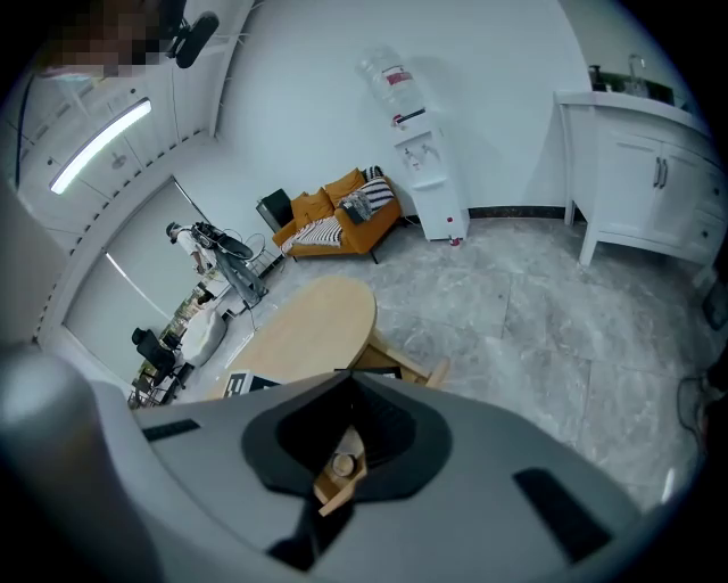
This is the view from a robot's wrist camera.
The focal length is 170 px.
1. I wonder if the surface at [455, 315] is further away from the camera than the surface at [365, 238]. Return a boolean.
False
2. I wonder if the surface at [283, 292] is further away from the camera than the surface at [473, 205]. Return a boolean.
True
3. I wonder if the surface at [323, 166] is further away from the camera than the surface at [499, 262]. Return a boolean.
True
4. What distance separates the surface at [283, 292] from the surface at [455, 315]? Spell it out.
One hundred eighty-eight centimetres
5. Distance of the surface at [398, 287] from the lens? Spell it out.
One hundred nine centimetres
6. Between the surface at [323, 166] and the surface at [473, 205], how far is it? Spell it out.
One hundred fifty centimetres
7. Could you work out the distance between the surface at [499, 262] and the surface at [398, 287]? Spell it out.
Sixty-two centimetres
